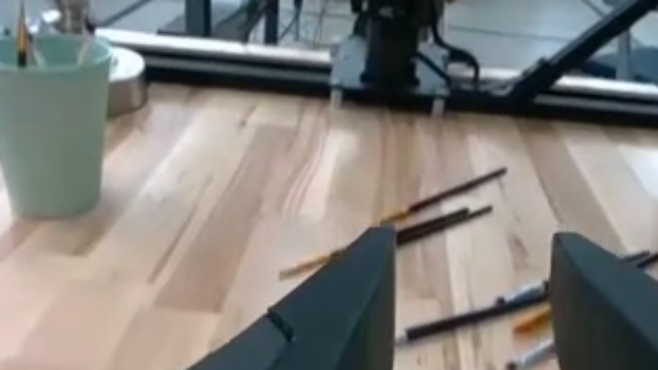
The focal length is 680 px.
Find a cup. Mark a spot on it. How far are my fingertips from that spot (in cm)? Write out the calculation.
Where the fingertips would meet: at (482, 277), depth: about 11.0 cm
Cup: at (43, 104), depth: about 41.6 cm
Forward = object depth - fingertip depth = 41.6 - 11.0 = 30.6 cm
Right of the fingertips: about -24.1 cm
Down from the fingertips: about -5.2 cm
Distance = sqrt(forward^2 + right^2 + down^2) = sqrt(30.6^2 + (-24.1)^2 + (-5.2)^2) = 39.3 cm
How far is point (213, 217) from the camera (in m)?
0.48
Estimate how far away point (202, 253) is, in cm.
44.2
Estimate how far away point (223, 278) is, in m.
0.42
